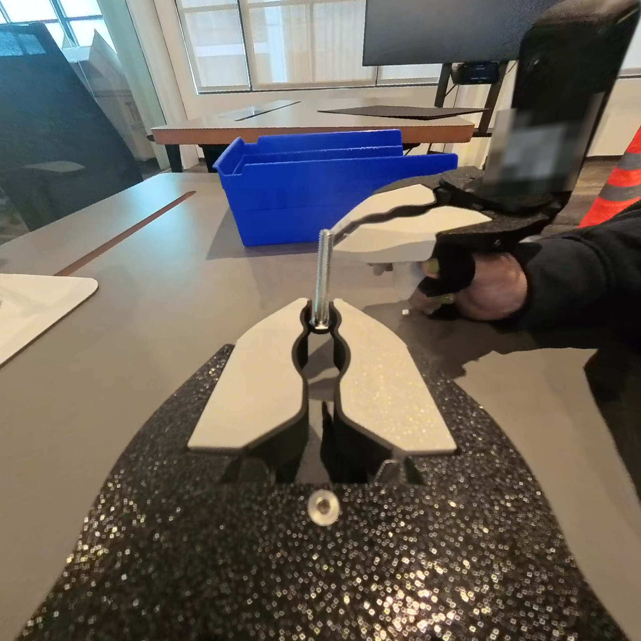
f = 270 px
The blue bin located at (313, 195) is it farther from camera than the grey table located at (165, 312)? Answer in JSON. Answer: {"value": true}
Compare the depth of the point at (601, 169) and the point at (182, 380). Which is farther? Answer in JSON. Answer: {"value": "point at (601, 169)"}
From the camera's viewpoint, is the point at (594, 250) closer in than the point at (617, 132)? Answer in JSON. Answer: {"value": true}
